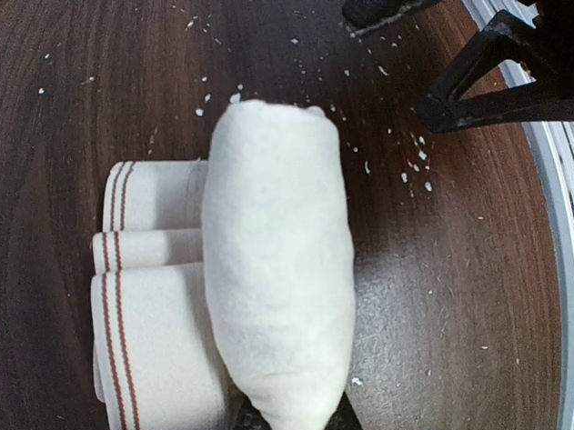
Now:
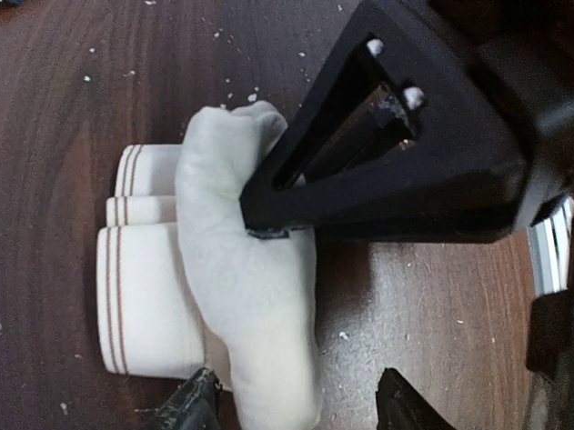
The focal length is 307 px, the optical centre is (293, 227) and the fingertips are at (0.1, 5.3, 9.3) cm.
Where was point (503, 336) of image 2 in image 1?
[528, 355]
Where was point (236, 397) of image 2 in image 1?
out of view
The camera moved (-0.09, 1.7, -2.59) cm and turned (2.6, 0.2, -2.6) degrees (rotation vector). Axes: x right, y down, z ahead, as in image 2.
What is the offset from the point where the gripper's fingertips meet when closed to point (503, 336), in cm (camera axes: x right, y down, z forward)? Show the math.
Match in image 1: (528, 355)
Lens distortion: too large to triangulate
Depth ≈ 15.2 cm
Right of the camera ≈ 13.1 cm
Down from the camera ≈ 6.8 cm
Offset = (right, down, depth) − fingertips = (13.1, 6.8, 15.2) − (0.1, 5.3, 9.3) = (13.0, 1.5, 5.9) cm
Would the fingertips close on that exact spot? no
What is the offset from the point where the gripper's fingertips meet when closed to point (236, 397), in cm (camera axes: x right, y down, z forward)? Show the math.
Match in image 1: out of view, so can't triangulate
Depth ≈ 8.2 cm
Right of the camera ≈ -1.7 cm
Down from the camera ≈ 5.1 cm
Offset = (right, down, depth) − fingertips = (-1.7, 5.1, 8.2) − (0.1, 5.3, 9.3) = (-1.8, -0.2, -1.1) cm
Would the fingertips close on that exact spot? yes
